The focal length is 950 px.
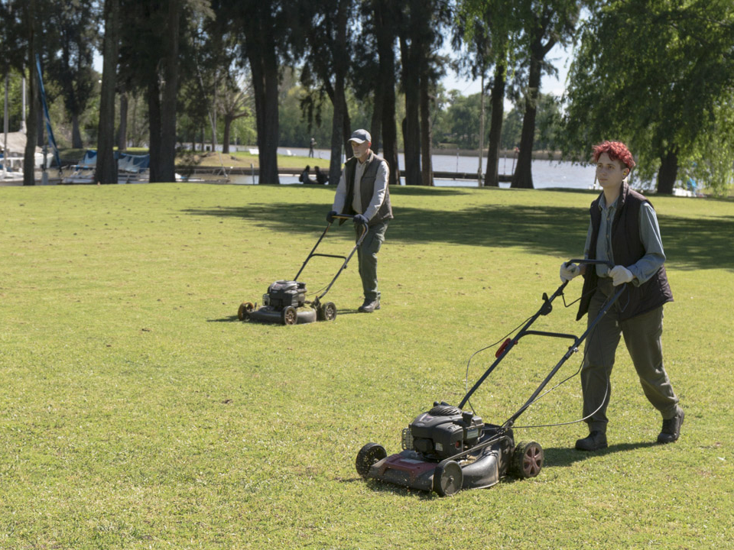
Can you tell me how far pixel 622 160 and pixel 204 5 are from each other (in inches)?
1398

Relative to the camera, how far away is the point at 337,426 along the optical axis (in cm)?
662

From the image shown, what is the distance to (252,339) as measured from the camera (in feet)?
31.3

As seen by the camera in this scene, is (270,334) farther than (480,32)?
No

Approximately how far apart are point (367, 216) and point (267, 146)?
35.0 meters

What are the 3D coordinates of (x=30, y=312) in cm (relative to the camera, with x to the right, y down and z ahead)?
(-372, 41, 1058)

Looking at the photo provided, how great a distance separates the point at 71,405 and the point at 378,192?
16.1 feet

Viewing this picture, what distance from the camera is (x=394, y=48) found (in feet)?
141

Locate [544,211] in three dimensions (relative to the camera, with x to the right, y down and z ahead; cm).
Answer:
(597, -213, 3205)

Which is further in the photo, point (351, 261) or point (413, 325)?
point (351, 261)

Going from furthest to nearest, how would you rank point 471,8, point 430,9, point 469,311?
point 430,9, point 471,8, point 469,311

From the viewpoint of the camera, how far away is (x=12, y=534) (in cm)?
462

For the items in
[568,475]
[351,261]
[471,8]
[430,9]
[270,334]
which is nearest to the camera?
[568,475]

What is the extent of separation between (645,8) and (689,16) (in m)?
1.16

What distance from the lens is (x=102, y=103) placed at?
38.2m

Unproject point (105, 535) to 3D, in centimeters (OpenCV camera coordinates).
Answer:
(-127, 127, 464)

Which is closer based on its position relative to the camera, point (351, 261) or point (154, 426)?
point (154, 426)

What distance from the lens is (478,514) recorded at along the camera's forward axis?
5.04 metres

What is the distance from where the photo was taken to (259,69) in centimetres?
4288

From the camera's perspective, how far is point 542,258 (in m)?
18.1

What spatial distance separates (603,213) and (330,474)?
7.88ft

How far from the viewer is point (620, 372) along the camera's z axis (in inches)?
337

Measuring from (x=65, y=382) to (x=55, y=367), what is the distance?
1.81 feet
